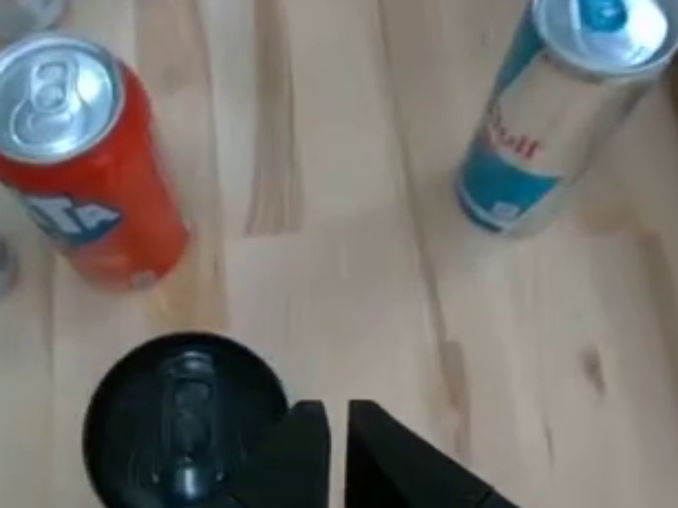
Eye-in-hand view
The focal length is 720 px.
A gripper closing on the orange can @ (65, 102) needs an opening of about 0.054 m.
